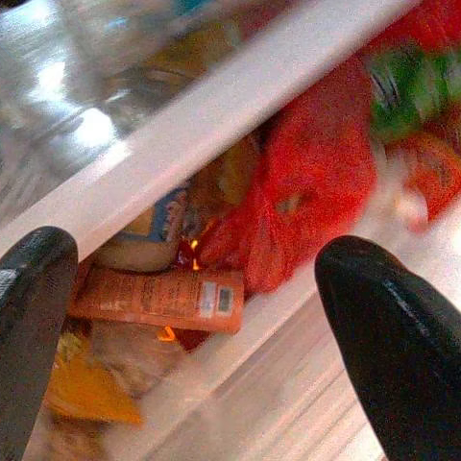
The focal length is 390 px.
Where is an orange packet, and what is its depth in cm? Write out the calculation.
Pixel: (159, 299)
Edges: (155, 325), (158, 272)
Span in pixels = √((158 - 155)² + (325 - 272)²) = 53 px
True span ≈ 3.9 cm
Distance = focal length × true span / span in pixels = 390 × 3.9 / 53 = 28.7 cm
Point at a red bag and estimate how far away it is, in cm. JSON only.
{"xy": [315, 192], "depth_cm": 26.8}
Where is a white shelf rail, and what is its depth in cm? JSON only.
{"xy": [180, 143], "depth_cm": 14.2}
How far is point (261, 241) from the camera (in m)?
0.28
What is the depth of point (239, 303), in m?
0.28
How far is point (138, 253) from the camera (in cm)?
28.5
